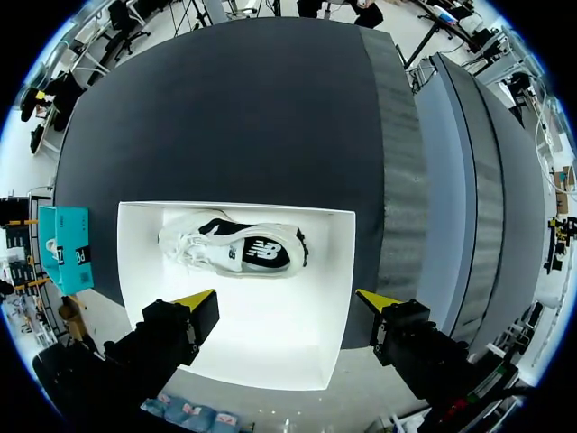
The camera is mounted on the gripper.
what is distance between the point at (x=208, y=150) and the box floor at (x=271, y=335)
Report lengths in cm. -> Close to 42.7 centimetres.
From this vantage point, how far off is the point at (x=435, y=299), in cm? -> 36.1 centimetres from the camera.
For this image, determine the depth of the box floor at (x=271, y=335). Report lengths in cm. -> Roughly 36.6 centimetres.
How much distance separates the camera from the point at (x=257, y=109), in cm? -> I'd estimate 36.3 centimetres.
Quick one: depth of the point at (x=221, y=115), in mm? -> 366 millimetres from the camera.
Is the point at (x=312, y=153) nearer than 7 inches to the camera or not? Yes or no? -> No.
